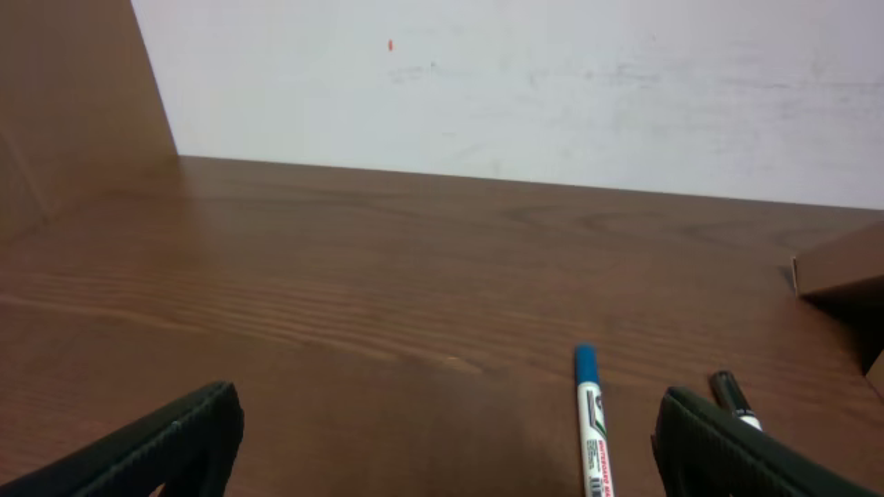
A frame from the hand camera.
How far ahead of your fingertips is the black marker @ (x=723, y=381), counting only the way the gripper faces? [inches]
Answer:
6.4
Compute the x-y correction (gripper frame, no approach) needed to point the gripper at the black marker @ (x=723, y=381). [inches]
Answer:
7.5 right and 5.6 down
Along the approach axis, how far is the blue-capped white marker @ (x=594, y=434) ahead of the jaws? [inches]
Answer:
4.6
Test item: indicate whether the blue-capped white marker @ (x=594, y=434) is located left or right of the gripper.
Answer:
right
